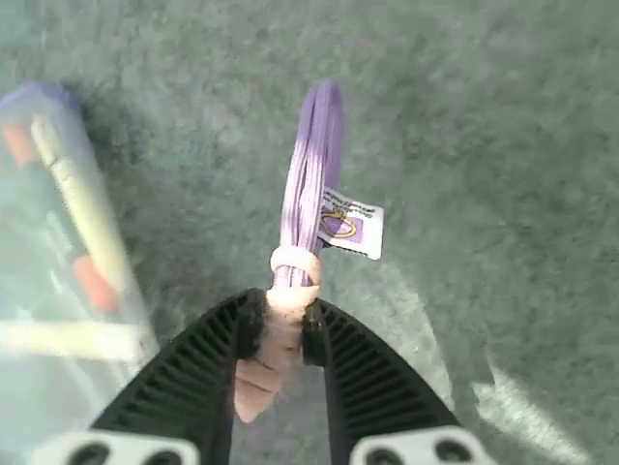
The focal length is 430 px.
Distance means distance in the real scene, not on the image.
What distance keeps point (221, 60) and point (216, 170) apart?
0.061 meters

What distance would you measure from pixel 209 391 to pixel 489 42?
24.4cm

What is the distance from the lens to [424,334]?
10.44 inches

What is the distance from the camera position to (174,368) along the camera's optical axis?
94 millimetres

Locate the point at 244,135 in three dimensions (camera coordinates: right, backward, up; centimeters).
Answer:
(-4.3, -25.0, 5.6)

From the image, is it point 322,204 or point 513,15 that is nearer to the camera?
point 322,204

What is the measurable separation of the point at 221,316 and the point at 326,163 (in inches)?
2.23

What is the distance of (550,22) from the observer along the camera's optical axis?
9.76 inches

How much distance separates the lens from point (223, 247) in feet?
0.842

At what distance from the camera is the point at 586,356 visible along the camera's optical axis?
0.884 feet

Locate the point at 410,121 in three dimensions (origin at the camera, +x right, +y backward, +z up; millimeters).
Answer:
(53, -252, 64)

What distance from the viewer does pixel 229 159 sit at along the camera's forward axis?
0.826 ft

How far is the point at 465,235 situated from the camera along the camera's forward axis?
260 mm

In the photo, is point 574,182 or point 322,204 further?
point 574,182

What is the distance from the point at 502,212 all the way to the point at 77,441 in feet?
0.801

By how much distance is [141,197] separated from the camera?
252mm

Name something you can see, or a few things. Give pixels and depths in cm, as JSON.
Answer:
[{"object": "small tag", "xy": [347, 223], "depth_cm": 13.8}]

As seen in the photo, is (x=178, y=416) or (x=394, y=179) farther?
(x=394, y=179)
